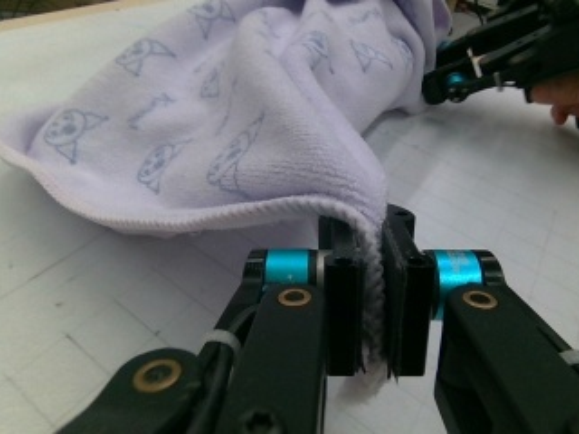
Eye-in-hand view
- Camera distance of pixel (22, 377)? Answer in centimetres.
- Roughly 13.6 centimetres.
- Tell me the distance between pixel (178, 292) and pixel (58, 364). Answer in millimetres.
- approx 46 millimetres
